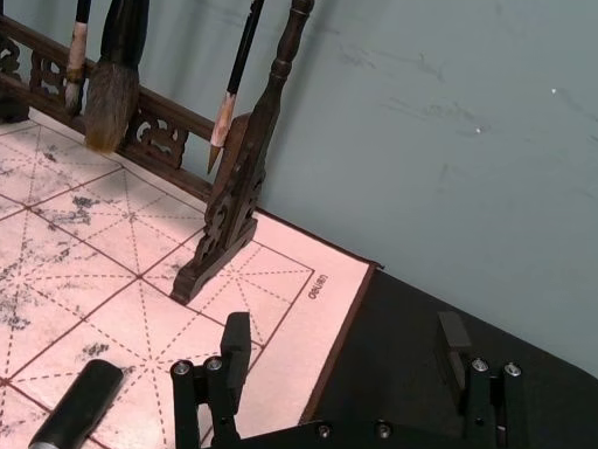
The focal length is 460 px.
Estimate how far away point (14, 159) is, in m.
0.376
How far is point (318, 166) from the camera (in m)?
0.425
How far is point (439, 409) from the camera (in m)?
0.299
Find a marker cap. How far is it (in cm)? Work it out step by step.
Pixel: (74, 415)
Opposite edges: (62, 397), (97, 422)
Size in pixels = sqrt((97 - 62)^2 + (422 - 397)^2) = 43 px
Actual size: about 2.0 cm
Depth = focal length * actual size / size in pixels = 460 * 2.0 / 43 = 21.4 cm
